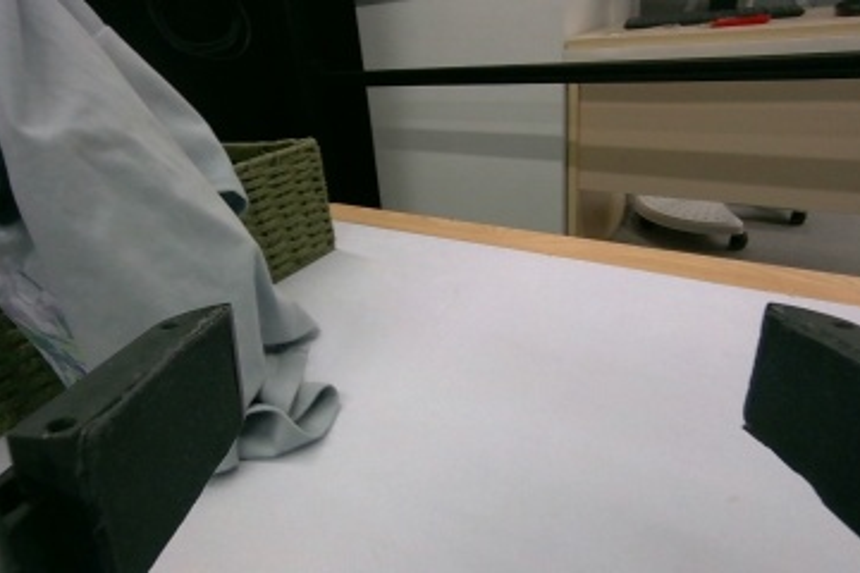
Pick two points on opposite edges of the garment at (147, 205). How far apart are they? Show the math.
Actual size ≈ 16.8 cm
Opposite edges: (14, 322), (219, 142)
Size in the image = √((219 - 14)² + (322 - 142)²) = 273 px
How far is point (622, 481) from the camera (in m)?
0.261
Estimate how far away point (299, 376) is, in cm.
36.3
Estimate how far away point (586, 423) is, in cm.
29.8
